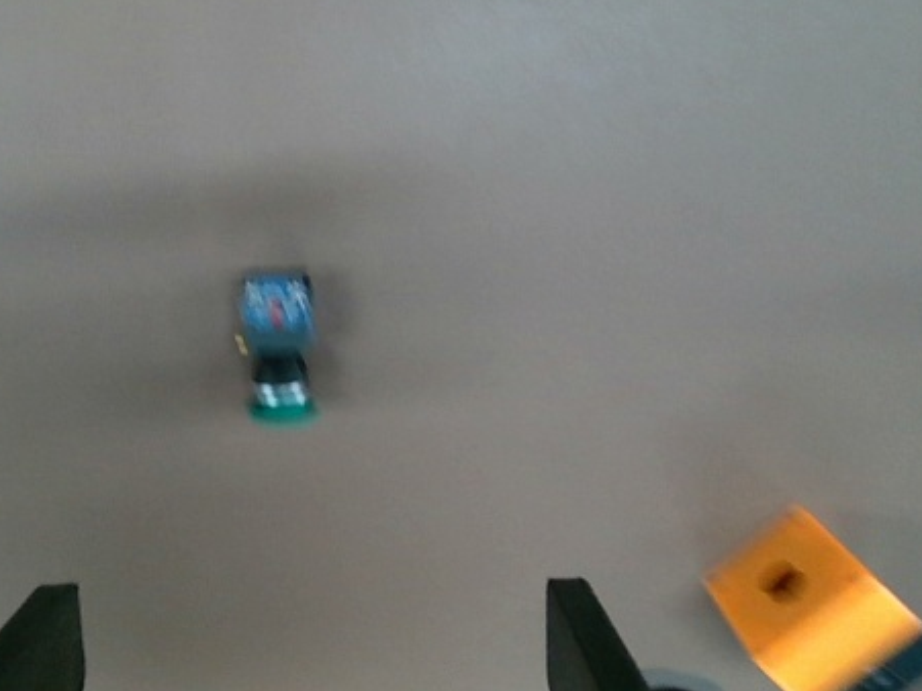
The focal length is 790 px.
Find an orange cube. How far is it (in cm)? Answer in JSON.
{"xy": [822, 610], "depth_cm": 38.6}
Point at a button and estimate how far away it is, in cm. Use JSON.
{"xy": [277, 346], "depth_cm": 41.1}
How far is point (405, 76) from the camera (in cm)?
39.9
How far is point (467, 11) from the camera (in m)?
0.39
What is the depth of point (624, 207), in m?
0.41
